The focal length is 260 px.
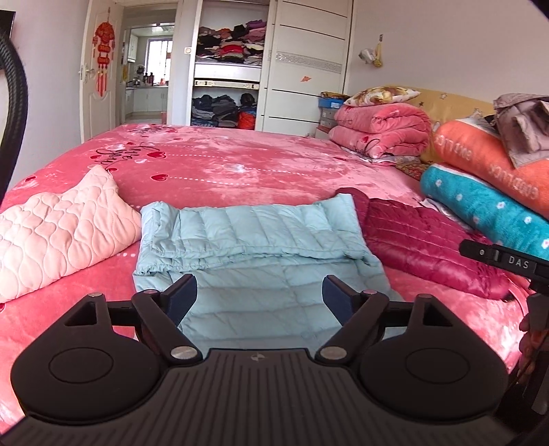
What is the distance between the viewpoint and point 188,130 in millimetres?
1394

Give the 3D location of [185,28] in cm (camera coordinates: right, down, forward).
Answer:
(-80.1, -203.7, 209.6)

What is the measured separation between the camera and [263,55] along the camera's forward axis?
2.16 m

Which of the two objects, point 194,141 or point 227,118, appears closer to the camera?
point 194,141

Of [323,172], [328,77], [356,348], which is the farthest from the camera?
[328,77]

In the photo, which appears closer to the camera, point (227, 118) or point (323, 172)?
point (323, 172)

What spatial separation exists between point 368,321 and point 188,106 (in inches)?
101.13

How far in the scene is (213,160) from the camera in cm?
89.2

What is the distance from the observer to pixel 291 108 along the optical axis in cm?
239.3

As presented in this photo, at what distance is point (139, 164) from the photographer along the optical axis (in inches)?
30.88

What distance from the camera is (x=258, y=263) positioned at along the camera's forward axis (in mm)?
405

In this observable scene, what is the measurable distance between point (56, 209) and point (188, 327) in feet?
1.14

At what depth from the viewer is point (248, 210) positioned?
1.584 ft

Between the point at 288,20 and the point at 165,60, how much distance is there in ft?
10.55

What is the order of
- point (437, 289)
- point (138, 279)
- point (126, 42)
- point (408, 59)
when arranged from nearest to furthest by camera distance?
1. point (138, 279)
2. point (437, 289)
3. point (408, 59)
4. point (126, 42)

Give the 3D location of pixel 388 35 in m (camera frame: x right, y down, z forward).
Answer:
(1.065, -1.524, 1.517)

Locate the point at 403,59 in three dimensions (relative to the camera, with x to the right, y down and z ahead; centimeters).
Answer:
(107.6, -120.3, 143.1)

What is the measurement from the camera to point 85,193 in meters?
0.43

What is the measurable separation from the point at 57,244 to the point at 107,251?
9.0cm

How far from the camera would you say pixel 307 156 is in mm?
1119

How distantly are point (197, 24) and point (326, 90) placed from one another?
56.61 inches

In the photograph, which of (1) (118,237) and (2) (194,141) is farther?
(2) (194,141)

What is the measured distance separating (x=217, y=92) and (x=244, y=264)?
8.420 ft
